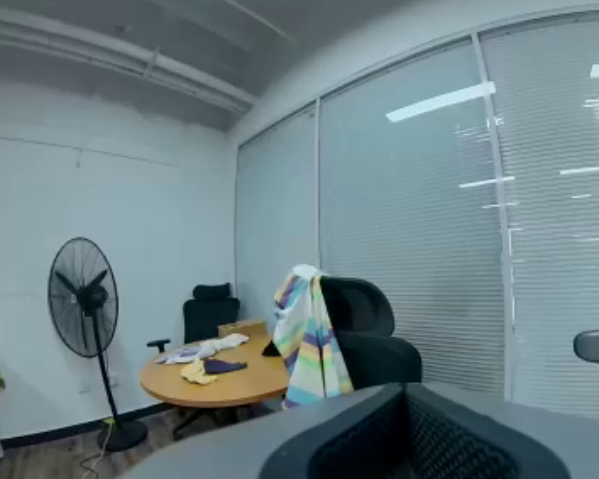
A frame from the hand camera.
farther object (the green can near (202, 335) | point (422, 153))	Not in view
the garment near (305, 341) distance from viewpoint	608 mm
